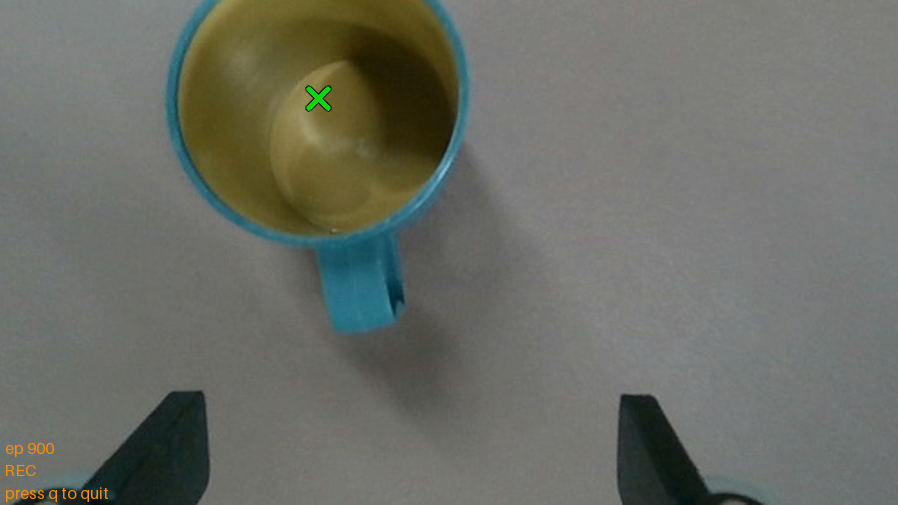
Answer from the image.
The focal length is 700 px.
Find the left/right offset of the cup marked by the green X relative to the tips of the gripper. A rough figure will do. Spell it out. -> left by forty-five millimetres
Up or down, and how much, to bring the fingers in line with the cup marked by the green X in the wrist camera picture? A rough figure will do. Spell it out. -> up by eighty-one millimetres
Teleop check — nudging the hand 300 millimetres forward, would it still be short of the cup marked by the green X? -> no
